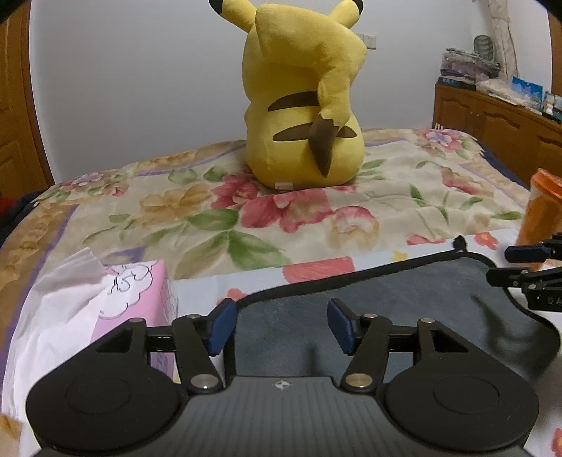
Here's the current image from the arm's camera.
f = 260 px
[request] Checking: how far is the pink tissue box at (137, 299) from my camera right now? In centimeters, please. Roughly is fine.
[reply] Maybe 16 cm.
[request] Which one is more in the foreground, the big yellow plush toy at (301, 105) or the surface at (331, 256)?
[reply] That would be the surface at (331, 256).
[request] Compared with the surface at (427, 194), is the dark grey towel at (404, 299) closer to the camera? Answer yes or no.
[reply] Yes.
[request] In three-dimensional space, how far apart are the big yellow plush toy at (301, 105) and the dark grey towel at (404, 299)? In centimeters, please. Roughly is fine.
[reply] Somewhere around 34 cm.
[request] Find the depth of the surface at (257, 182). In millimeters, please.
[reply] Maybe 490 mm.
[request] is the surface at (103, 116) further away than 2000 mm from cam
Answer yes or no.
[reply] No.
